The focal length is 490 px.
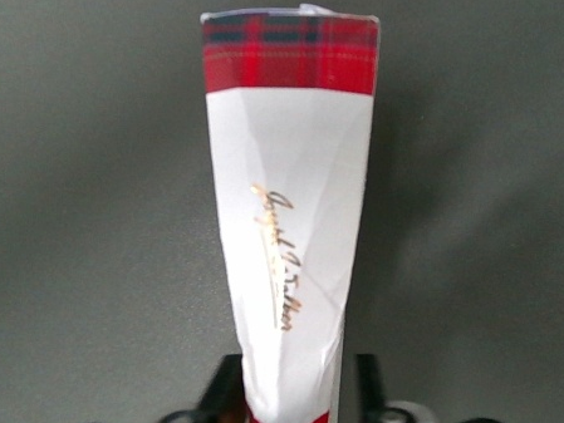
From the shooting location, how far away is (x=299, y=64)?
0.337 feet

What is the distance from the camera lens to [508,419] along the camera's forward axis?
0.652ft

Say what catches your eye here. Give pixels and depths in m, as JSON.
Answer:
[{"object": "red cookie box", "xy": [290, 225], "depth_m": 0.101}]

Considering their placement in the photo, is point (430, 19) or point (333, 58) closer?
point (333, 58)

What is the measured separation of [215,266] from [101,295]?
0.181 ft

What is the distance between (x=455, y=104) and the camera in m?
0.198

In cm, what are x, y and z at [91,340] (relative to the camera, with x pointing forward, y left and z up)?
(23.1, 8.6, -5.9)

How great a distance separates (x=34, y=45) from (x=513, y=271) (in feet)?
0.763

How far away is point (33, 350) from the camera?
23.6cm

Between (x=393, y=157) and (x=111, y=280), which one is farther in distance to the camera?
(x=111, y=280)

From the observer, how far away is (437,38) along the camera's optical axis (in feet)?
0.651

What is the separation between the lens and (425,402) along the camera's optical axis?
0.672 feet

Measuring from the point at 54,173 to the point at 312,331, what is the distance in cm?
17.3

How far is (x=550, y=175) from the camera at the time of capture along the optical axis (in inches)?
7.57

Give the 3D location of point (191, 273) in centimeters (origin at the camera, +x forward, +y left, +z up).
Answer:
(22.1, 4.0, -2.7)

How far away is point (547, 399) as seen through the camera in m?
0.196

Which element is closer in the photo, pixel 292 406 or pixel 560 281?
pixel 292 406

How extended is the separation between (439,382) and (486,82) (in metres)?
0.129
